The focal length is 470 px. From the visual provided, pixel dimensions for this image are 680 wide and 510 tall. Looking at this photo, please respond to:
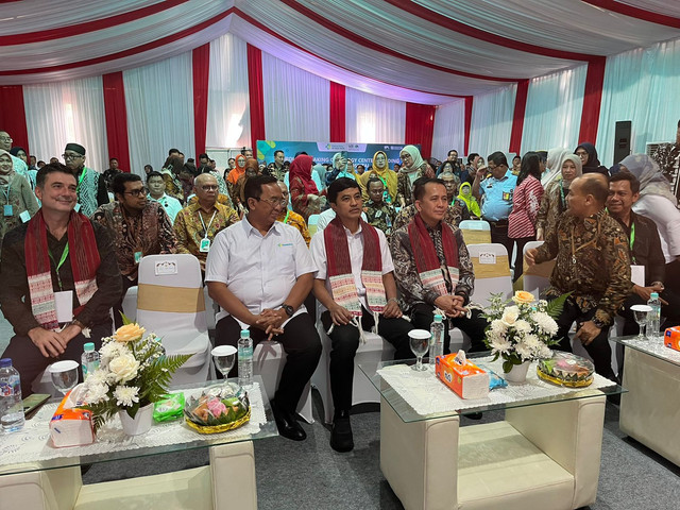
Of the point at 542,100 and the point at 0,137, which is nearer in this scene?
the point at 0,137

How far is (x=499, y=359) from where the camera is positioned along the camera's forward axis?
87.2 inches

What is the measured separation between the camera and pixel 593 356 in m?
2.77

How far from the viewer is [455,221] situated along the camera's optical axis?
14.0 feet

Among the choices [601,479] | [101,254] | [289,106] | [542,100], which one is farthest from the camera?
[289,106]

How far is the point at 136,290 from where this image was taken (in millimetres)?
3016

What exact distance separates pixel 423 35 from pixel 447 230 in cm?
708

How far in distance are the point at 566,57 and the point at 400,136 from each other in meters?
7.54

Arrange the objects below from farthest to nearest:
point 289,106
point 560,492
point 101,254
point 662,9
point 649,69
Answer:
1. point 289,106
2. point 649,69
3. point 662,9
4. point 101,254
5. point 560,492

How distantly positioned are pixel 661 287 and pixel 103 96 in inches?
522

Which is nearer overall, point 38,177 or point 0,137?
point 38,177

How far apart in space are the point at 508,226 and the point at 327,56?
8885 millimetres

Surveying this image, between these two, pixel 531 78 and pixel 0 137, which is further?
pixel 531 78

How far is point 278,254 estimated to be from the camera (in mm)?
2781

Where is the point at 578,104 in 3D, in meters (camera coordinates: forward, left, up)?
(9.21, -4.69, 2.96)

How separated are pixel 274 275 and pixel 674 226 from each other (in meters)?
2.69

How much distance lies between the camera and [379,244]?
299 centimetres

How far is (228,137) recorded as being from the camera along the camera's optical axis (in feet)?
44.9

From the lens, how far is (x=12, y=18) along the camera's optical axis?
7.21 m

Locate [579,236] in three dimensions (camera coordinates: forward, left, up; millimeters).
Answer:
(2846, -1455, 113)

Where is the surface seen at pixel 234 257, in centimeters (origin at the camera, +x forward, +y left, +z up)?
(274, 62, -2)

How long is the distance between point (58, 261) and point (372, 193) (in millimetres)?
2552

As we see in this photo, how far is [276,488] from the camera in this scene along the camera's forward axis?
2.15 meters
